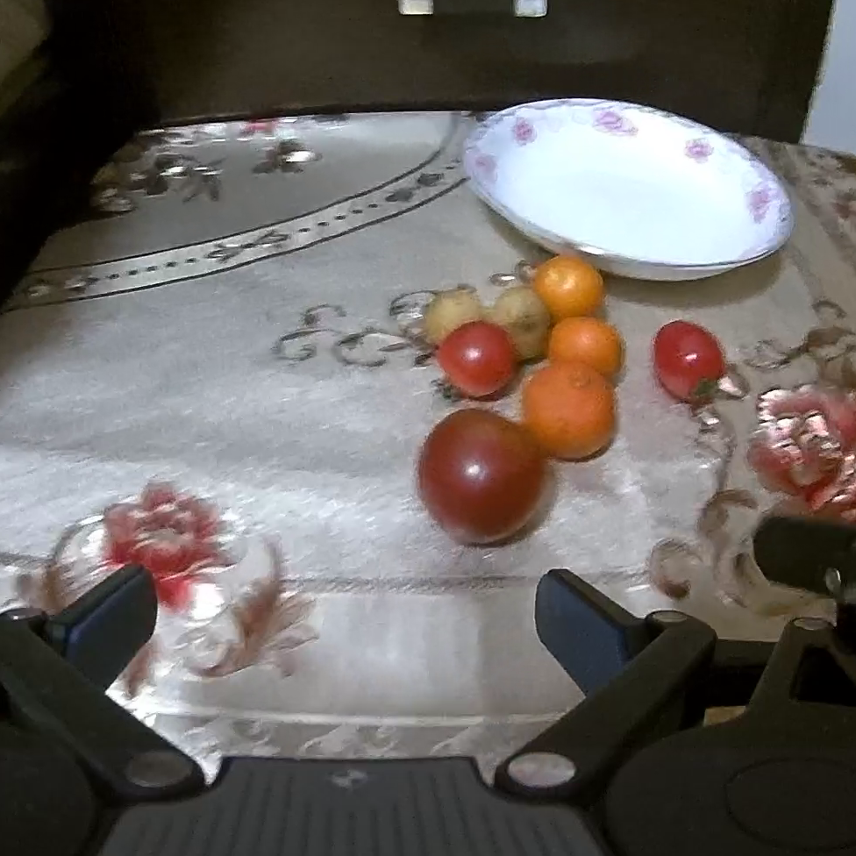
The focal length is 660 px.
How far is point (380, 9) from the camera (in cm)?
36.2
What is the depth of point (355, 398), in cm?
25.8
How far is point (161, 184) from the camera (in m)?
0.387
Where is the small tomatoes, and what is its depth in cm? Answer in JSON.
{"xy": [688, 358], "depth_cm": 23.3}
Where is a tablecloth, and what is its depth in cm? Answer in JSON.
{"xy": [200, 429], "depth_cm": 25.2}
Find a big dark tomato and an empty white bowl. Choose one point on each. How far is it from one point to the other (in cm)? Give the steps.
Big dark tomato: pixel (480, 475), depth ~ 19.1 cm
Empty white bowl: pixel (628, 200), depth ~ 33.1 cm
Offset in the image plane ~ 18.6 cm
Depth offset = 33.1 - 19.1 = 14.0 cm
Distance = sqrt(offset in the image plane**2 + depth offset**2) = sqrt(18.6**2 + 14.0**2) = 23.3 cm
